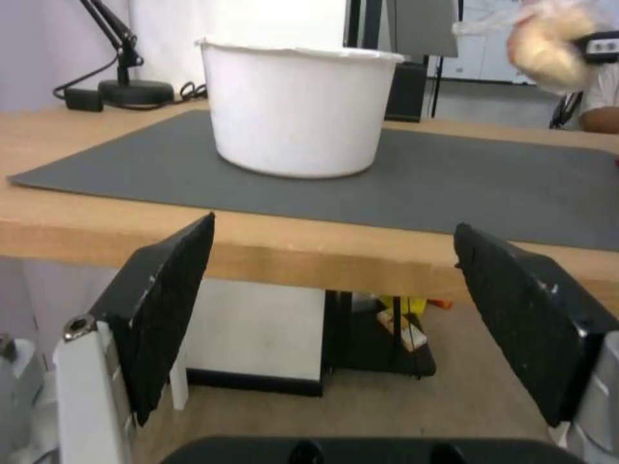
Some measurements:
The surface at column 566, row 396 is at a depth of 3.0 inches.
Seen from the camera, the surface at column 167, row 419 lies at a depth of 40.9 inches.
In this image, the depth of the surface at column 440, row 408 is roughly 44.8 inches.
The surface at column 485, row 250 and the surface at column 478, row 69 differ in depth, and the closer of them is the surface at column 485, row 250.
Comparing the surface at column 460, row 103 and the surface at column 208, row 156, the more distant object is the surface at column 460, row 103.
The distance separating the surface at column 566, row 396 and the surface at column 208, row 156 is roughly 14.1 inches.
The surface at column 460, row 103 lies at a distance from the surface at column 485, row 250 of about 128.9 inches.
